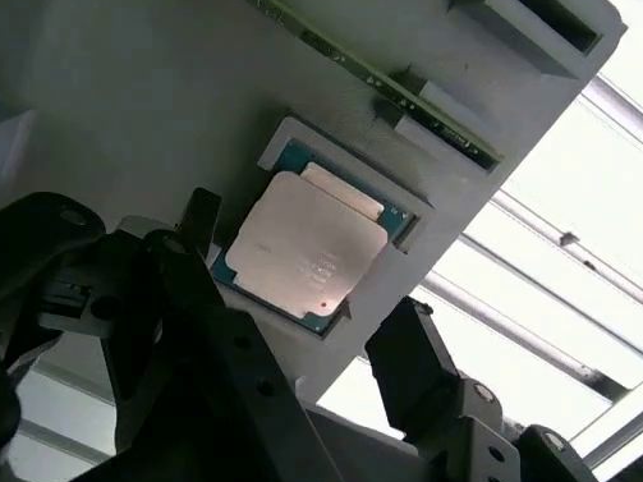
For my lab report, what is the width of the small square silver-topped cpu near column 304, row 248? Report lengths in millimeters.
roughly 43 mm
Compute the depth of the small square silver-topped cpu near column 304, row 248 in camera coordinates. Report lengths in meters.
roughly 0.164 m
